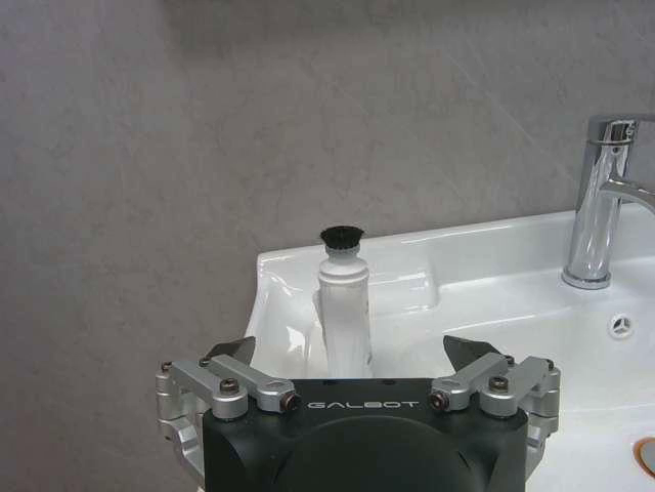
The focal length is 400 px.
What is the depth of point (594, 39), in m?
0.45
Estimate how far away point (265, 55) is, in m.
0.45
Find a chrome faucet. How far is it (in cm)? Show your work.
Position in the image: (606, 187)
Endpoints: (600, 288), (631, 115)
Apparent size = √((631 - 600)² + (288 - 115)²) = 176 px
Actual size ≈ 19.1 cm
Depth = focal length · actual size / apparent size = 400 · 19.1 / 176 = 43.4 cm
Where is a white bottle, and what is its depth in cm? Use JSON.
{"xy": [342, 296], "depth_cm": 29.6}
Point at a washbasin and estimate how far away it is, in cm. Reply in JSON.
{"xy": [485, 282], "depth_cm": 50.5}
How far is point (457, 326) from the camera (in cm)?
43.4
